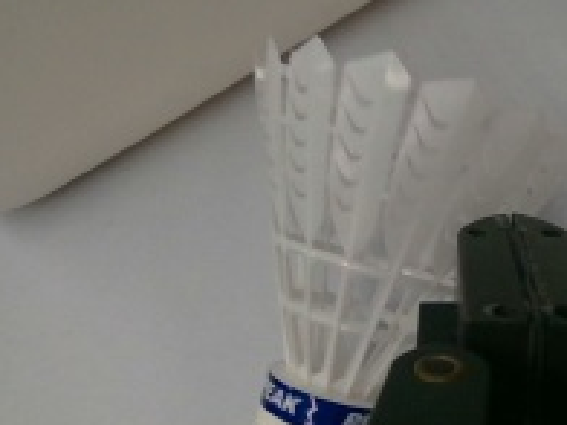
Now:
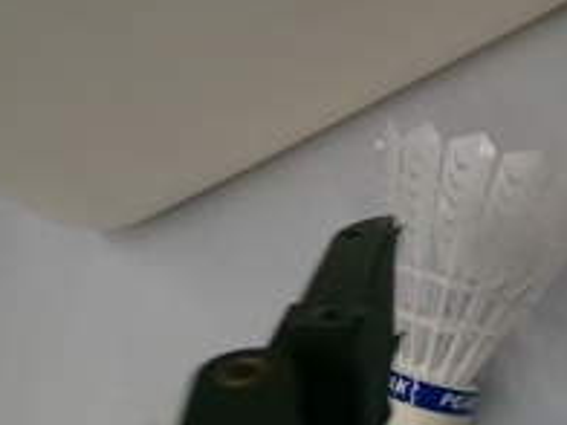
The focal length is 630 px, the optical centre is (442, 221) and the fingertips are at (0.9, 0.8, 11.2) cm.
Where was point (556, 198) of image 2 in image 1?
[499, 147]
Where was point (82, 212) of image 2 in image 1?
out of view
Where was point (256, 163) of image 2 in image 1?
[163, 128]
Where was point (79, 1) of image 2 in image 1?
out of view
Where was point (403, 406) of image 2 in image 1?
out of view
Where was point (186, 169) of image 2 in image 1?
[68, 136]
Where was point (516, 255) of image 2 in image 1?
[443, 226]
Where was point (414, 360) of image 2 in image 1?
[310, 368]
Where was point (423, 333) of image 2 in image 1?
[320, 332]
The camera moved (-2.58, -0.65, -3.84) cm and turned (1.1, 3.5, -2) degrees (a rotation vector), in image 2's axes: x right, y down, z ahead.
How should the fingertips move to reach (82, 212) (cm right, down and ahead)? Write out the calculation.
Same point in image 1: out of view, so can't triangulate
Depth by eye: about 19.6 cm
Right of the camera = (x - centre x) * depth / focal length = (82 - 442) * 19.6 / 630 = -11.2 cm
Down from the camera = (y - centre y) * depth / focal length = (212 - 221) * 19.6 / 630 = -0.3 cm
Offset = (right, down, depth) - fingertips = (-11.2, -0.3, 19.6) - (0.9, 0.8, 11.2) = (-12.1, -1.1, 8.4) cm
Between the fingers? no
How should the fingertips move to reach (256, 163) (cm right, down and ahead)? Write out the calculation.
Same point in image 1: (163, 128)
Lens distortion: small
With the camera's turn undone = (163, 128) rotated by (-1.1, -3.5, 2) degrees = (120, 127)
Shift in x = 120 - 256 = -136 px
Pixels from centre = 120 - 442 = -322 px
Depth = (focal length * move right - pixels from centre * move ahead) / shift = (630 * (-2.58) - (-322) * (-3.84)) / (-136) = (-1625.4 - 1236.48) / (-136) = -2861.88 / (-136) = 21.0 cm
Right of the camera = (x - centre x) * depth / focal length = (256 - 442) * 21.0 / 630 = -6.2 cm
Down from the camera = (y - centre y) * depth / focal length = (163 - 221) * 21.0 / 630 = -1.9 cm
Offset = (right, down, depth) - fingertips = (-6.2, -1.9, 21.0) - (0.9, 0.8, 11.2) = (-7.1, -2.7, 9.8) cm
Between the fingers? no
